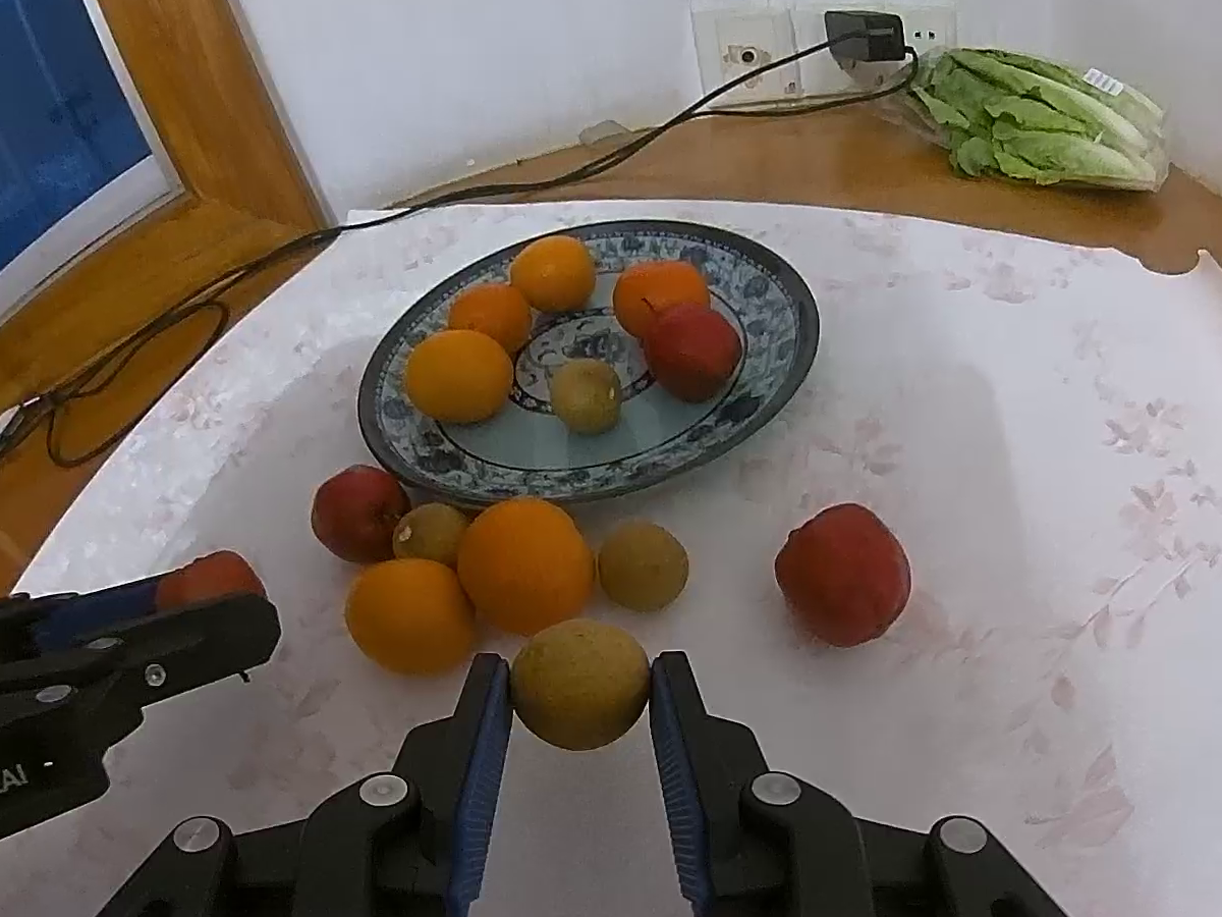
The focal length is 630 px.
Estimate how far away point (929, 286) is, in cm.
23.0
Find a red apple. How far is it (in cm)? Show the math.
Pixel: (358, 508)
Edge pixels: (341, 558), (375, 467)
Size in pixels = √((375 - 341)² + (558 - 467)²) = 97 px
Real size ≈ 3.0 cm
Depth = focal length · real size / size in pixels = 630 · 3.0 / 97 = 19.5 cm
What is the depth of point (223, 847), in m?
0.06
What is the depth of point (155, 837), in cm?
14.6
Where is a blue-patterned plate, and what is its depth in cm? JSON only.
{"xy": [522, 453], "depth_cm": 20.8}
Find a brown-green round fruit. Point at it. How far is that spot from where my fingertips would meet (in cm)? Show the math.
Where the fingertips would meet: at (586, 686), depth ≈ 12.9 cm
Brown-green round fruit: at (579, 679), depth ≈ 11.0 cm
Forward = object depth - fingertip depth = 11.0 - 12.9 = -1.9 cm
Right of the fingertips ≈ -0.1 cm
Down from the fingertips ≈ -0.7 cm
Total distance = √(forward² + right² + down²) = √((-1.9)² + (-0.1)² + (-0.7)²) = 2.0 cm
